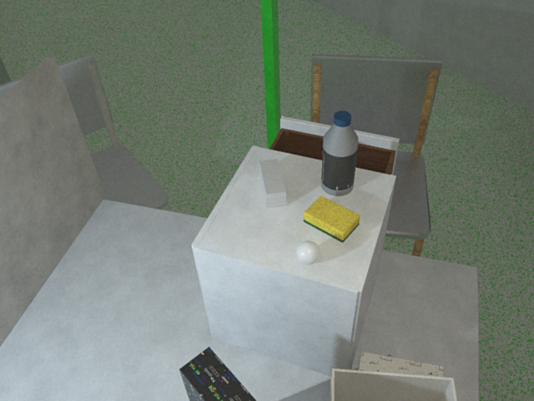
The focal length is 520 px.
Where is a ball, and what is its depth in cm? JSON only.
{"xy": [308, 252], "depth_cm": 84.2}
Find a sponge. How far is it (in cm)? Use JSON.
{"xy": [331, 219], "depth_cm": 90.5}
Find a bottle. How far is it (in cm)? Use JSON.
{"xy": [340, 156], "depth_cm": 91.2}
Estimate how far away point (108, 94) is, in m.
3.144
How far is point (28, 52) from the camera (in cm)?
355.8
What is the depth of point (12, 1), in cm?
416.2
